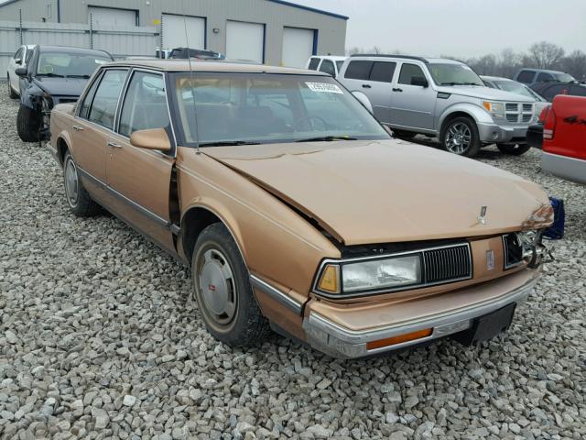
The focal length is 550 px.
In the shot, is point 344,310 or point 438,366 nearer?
point 344,310

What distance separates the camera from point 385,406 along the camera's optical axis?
108 inches

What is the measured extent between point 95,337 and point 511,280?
7.80 ft

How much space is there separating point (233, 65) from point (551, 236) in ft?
11.7

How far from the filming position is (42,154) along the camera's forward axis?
8766mm

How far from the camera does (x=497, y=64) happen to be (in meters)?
54.2

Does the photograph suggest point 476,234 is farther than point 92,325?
No

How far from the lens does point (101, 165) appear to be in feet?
14.8

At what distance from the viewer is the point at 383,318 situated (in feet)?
7.70

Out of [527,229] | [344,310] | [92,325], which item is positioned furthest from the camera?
[92,325]

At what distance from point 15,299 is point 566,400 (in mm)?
3445

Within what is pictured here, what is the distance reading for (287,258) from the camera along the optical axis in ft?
8.16

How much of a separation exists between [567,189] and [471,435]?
6.51 metres

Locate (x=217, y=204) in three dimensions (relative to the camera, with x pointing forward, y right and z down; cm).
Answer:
(299, -41, -8)

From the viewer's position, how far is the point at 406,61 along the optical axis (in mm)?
11141

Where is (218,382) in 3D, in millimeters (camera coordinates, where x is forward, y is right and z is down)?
(2893, -392, 854)

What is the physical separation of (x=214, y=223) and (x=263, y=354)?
2.63ft

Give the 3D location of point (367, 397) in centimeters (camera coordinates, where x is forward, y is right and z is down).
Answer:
(281, 38, 90)

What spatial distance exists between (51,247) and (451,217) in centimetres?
353

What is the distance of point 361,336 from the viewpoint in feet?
7.47

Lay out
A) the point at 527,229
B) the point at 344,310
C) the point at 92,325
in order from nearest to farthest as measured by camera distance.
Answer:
the point at 344,310
the point at 527,229
the point at 92,325

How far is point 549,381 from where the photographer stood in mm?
3031

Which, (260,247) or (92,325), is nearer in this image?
(260,247)
